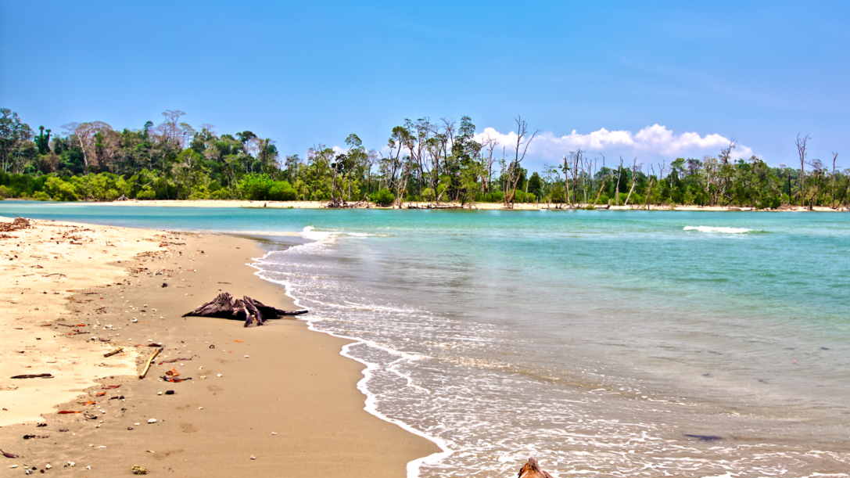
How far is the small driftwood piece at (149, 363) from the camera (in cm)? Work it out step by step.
Edge pixels: (160, 345), (139, 377)
Actual span: about 41.1 cm
Apparent span = sqrt((160 - 139)^2 + (377 - 345)^2) = 38 px
Focal length: about 570 px
Depth = focal length * actual span / apparent span = 570 * 41.1 / 38 = 616.5 cm
